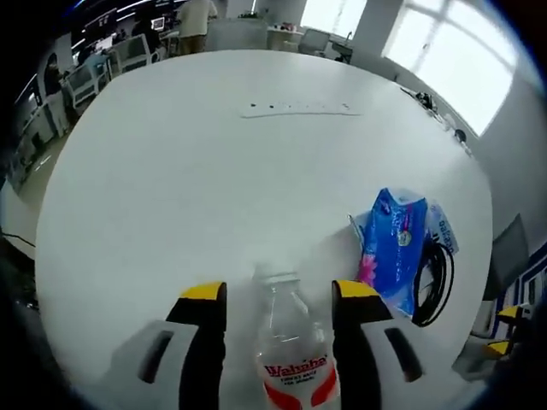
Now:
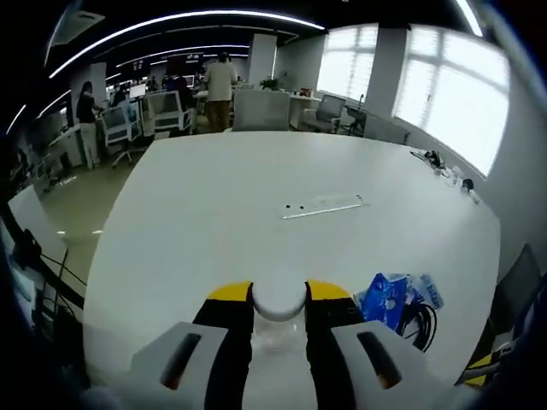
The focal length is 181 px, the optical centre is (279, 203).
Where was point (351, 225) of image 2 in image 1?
[337, 131]
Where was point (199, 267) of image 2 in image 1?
[128, 189]
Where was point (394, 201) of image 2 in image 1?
[387, 120]
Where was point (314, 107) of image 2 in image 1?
[297, 40]
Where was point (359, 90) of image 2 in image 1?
[347, 28]
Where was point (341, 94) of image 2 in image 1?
[327, 30]
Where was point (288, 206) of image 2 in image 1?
[254, 105]
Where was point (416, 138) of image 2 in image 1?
[407, 80]
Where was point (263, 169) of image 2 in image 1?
[227, 77]
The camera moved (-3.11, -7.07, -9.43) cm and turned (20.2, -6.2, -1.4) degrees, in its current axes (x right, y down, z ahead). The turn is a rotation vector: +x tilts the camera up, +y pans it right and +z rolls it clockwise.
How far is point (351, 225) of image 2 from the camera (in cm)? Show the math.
In image 1: (337, 131)
Lens distortion: too large to triangulate
Depth by eye ~ 40.9 cm
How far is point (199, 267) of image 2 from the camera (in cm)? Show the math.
In image 1: (128, 189)
Lens distortion: too large to triangulate
Depth by eye ~ 27.7 cm
